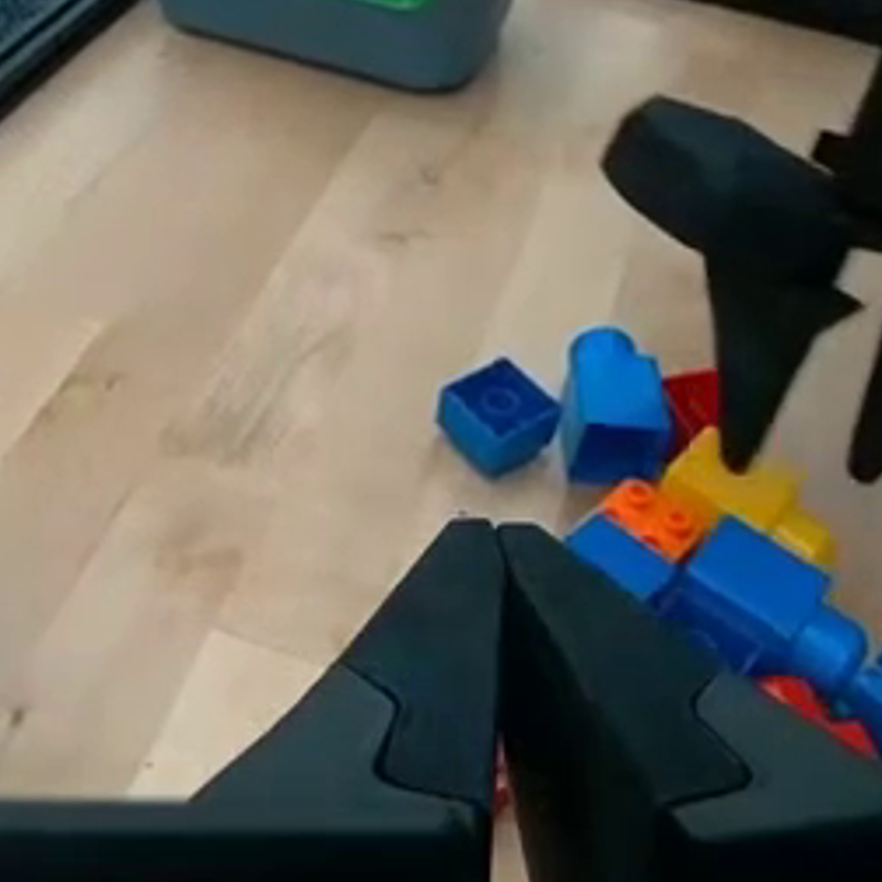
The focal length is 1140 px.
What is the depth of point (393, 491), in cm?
39.6
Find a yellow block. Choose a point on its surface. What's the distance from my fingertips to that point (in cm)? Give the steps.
Where the fingertips would meet: at (495, 592), depth ~ 11.0 cm
Yellow block: at (719, 491), depth ~ 37.7 cm
Forward = object depth - fingertip depth = 37.7 - 11.0 = 26.7 cm
Right of the fingertips ~ 9.9 cm
Down from the fingertips ~ 1.3 cm
Total distance = sqrt(forward**2 + right**2 + down**2) = sqrt(26.7**2 + 9.9**2 + 1.3**2) = 28.5 cm
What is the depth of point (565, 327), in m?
0.467
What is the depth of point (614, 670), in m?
0.073
